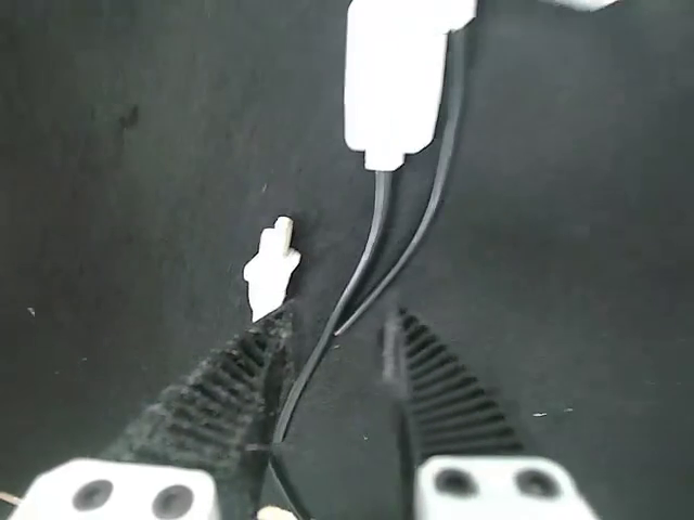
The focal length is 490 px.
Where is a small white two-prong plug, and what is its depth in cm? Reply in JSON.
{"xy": [272, 272], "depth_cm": 19.1}
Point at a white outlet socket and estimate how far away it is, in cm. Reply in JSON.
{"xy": [396, 76], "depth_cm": 16.0}
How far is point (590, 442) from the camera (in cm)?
22.1
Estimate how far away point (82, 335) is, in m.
0.21
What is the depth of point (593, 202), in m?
0.19
